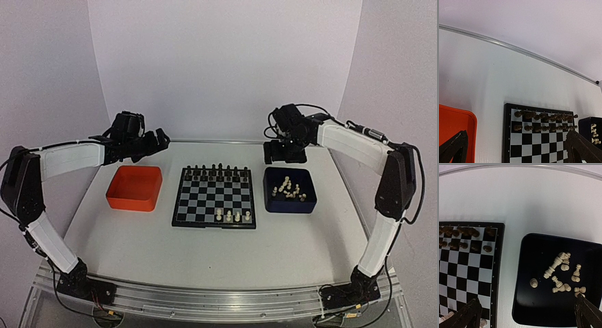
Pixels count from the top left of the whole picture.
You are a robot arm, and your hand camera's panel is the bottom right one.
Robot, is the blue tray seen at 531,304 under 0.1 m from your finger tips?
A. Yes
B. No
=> B
